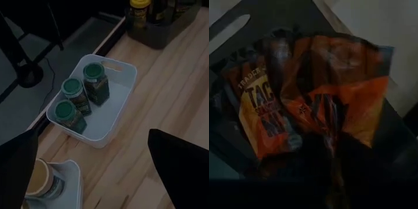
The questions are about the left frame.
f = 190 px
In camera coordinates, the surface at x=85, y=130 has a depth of 44.2 cm.
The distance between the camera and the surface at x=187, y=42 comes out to 55.4 cm.
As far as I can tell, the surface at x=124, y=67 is 44.1 cm from the camera.
